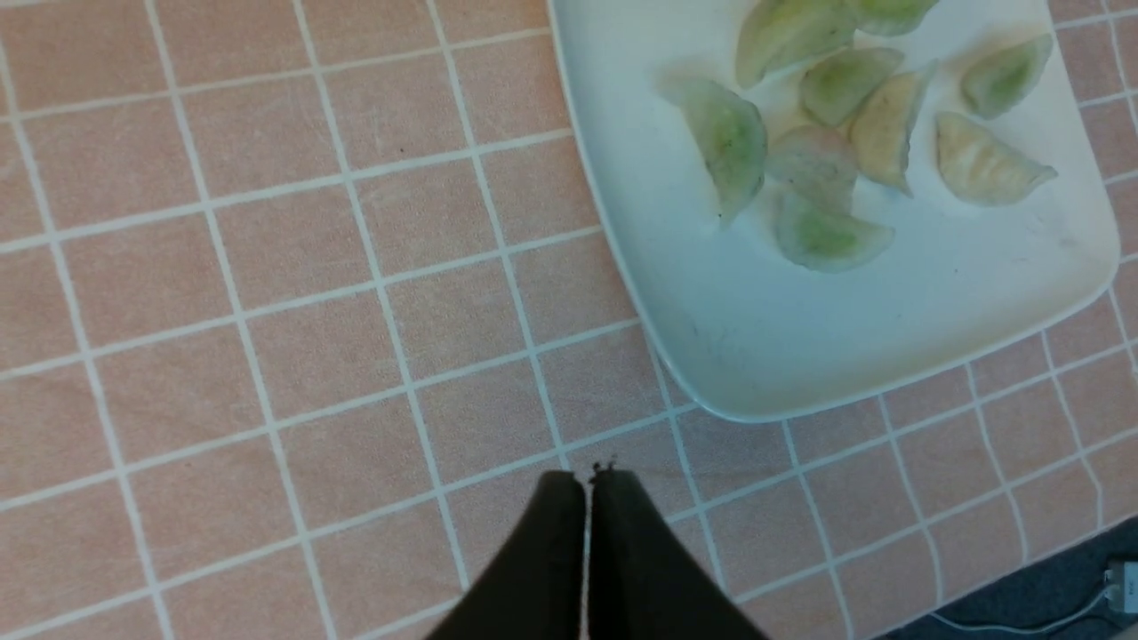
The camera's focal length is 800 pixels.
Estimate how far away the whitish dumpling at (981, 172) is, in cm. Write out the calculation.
True size ≈ 2.9 cm
Opposite edges: (965, 200), (1000, 140)
Size in the image = √((1000 - 965)² + (200 - 140)²) = 69 px
Distance = focal length × true size / size in the image = 800 × 2.9 / 69 = 33.6 cm
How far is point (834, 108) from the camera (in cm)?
33.0
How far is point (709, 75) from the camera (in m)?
0.328
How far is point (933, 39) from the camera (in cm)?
36.5
